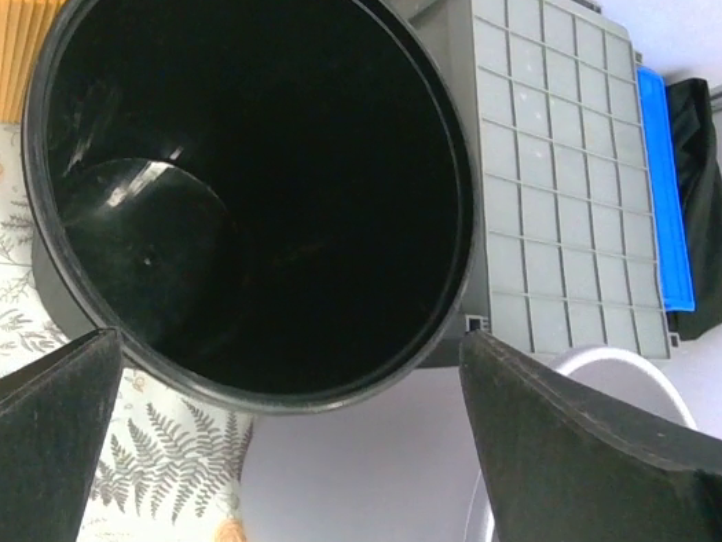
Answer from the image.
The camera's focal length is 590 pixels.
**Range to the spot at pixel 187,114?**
The spot at pixel 187,114 sits about 436 mm away.

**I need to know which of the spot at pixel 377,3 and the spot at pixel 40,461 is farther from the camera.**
The spot at pixel 377,3 is further.

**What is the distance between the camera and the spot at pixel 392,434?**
It's 390 mm away.

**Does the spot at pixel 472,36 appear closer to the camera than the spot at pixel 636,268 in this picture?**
Yes.

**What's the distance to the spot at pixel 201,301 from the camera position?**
It's roughly 516 mm from the lens.

